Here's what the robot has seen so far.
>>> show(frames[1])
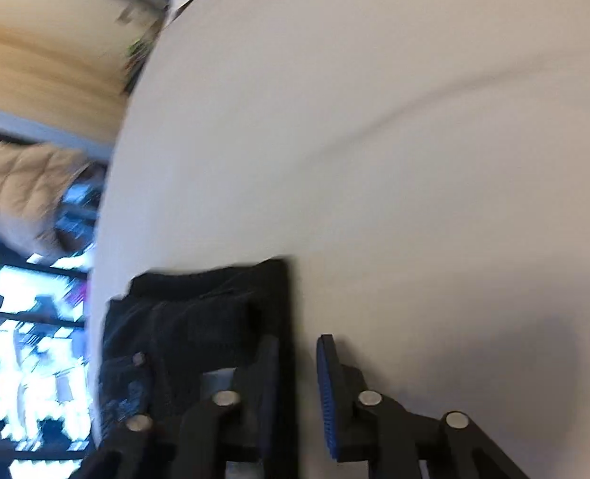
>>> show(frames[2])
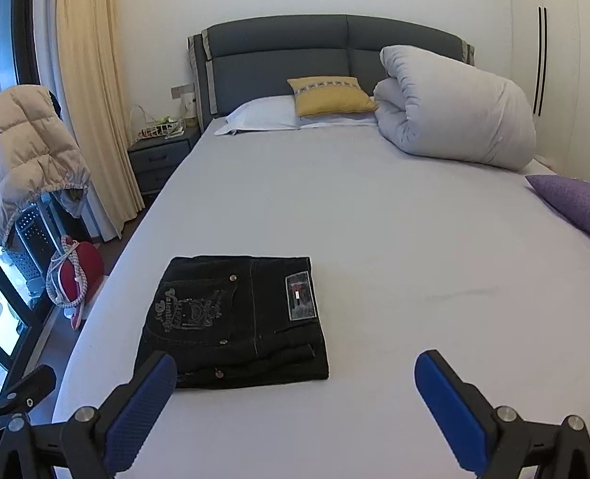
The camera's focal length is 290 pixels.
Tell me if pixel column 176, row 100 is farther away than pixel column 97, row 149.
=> yep
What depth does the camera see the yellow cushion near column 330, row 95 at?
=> around 156.8 centimeters
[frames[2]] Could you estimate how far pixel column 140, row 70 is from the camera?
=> around 186.0 centimeters
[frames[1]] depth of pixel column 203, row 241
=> around 23.8 centimeters
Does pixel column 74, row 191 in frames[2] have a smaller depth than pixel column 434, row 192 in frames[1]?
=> nope
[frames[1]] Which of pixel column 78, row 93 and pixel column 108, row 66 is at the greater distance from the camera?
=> pixel column 108, row 66
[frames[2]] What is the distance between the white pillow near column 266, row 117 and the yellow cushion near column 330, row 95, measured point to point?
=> around 39.7 centimeters
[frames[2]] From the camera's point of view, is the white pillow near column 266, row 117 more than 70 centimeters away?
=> yep
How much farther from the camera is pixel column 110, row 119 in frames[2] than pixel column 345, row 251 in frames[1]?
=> 163.7 centimeters
